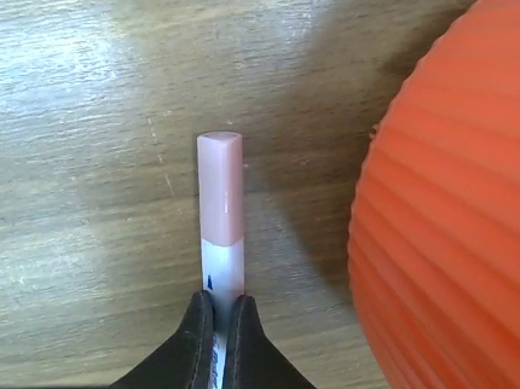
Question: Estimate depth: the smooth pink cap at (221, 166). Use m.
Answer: approx. 0.128 m

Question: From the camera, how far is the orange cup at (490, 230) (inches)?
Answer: approx. 2.7 in

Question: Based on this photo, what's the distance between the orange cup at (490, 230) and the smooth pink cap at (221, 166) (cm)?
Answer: approx. 7.6 cm

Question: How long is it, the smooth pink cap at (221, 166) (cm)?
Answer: approx. 3.2 cm

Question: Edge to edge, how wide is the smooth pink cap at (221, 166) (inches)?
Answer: approx. 0.5 in

